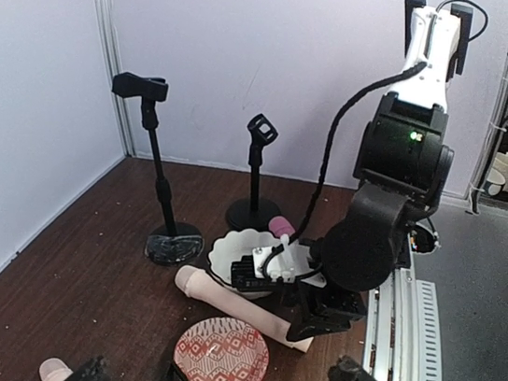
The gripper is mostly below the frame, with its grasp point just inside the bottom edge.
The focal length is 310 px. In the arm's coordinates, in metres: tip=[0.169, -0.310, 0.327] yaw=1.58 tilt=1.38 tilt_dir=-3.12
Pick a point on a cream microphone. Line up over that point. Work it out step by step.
Cream microphone: pixel (193, 282)
Where the gripper would land: below the picture
Error right in the picture ≈ -0.059 m
Error up in the picture ≈ 0.279 m
Picture right, in the arm's axes = (cos(yaw), sin(yaw)) = (cos(1.58), sin(1.58)) = (-0.009, 1.000)
Picture up, in the arm's axes = (-sin(yaw), cos(yaw)) = (-1.000, -0.009)
Move = error right × picture right + error up × picture up = -0.059 × (-0.009, 1.000) + 0.279 × (-1.000, -0.009) = (-0.278, -0.062) m
Target = tip + move = (0.169, -0.310) + (-0.278, -0.062) = (-0.109, -0.372) m
Length of the move = √((-0.278)² + (-0.062)²) = 0.285 m
Already lined up (within 0.02 m)? 0.285 ≥ 0.02, so no
